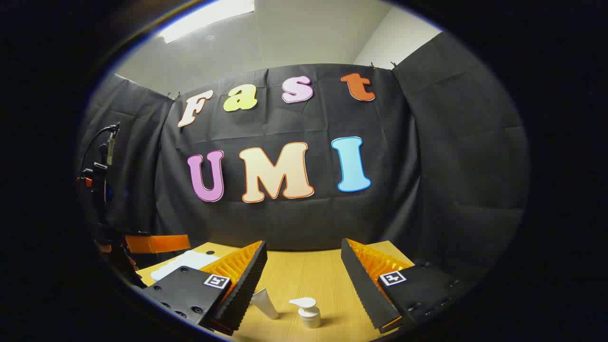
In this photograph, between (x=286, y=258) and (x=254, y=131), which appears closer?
(x=286, y=258)

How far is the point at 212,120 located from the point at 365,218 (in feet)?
3.49

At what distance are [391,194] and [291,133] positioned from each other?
63.0 centimetres

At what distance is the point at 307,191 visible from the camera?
0.71 metres

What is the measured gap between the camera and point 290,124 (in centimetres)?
73.5

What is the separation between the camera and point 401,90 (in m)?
0.71

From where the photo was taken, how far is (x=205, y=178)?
713 millimetres

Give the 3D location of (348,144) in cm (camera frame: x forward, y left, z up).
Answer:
(71.4, -22.4, 18.1)

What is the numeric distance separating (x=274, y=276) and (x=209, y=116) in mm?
1029

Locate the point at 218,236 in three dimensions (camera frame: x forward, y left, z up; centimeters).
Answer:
(73.4, 50.7, -41.2)

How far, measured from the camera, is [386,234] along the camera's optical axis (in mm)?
696

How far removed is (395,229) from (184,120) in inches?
61.54

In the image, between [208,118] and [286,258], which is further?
[208,118]

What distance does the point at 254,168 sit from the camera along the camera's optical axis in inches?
28.49

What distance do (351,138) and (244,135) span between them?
55.6 centimetres

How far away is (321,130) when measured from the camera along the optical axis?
72.9 cm

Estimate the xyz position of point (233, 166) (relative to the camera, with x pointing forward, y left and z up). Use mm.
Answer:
(726, 360, 60)

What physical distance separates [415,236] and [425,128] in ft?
2.41

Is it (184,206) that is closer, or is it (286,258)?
(286,258)

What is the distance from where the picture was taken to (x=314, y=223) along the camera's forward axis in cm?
70.7

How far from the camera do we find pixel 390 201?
2.281 feet
